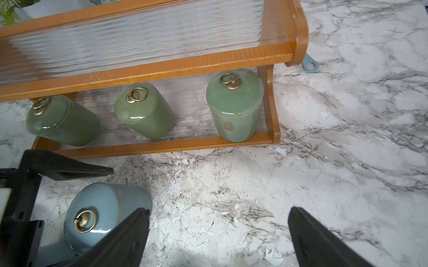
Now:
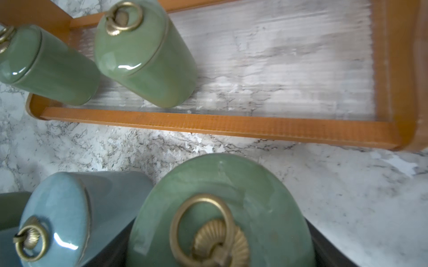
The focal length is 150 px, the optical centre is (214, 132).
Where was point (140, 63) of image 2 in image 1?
[145, 116]
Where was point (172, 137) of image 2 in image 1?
[159, 158]
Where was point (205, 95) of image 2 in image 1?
[179, 128]
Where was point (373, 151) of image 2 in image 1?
[269, 146]
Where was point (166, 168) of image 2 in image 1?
[156, 180]
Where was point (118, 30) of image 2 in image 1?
[133, 100]
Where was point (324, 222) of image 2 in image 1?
[252, 188]
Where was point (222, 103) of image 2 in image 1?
[190, 131]
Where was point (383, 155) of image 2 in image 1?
[273, 147]
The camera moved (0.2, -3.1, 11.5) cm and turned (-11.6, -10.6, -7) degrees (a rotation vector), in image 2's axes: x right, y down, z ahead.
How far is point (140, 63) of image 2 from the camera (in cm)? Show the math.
Same point in image 1: (145, 116)
Lens distortion: small, but non-square pixels can throw off triangulation
Estimated depth ≈ 11.6 cm
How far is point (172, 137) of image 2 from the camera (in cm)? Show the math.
Same point in image 1: (159, 158)
Lens distortion: small
With the camera's turn undone = (159, 158) rotated by (11.6, 10.6, 7) degrees = (188, 122)
Shift in x = 188 − 172 = 16 px
Pixels from centre = 188 − 214 = -26 px
Depth = (focal length × move right − pixels from centre × move ahead) / shift = (150 × 0.2 − (-26) × 11.5) / 16 = (30 − (-299)) / 16 = 329 / 16 = 20.6 cm
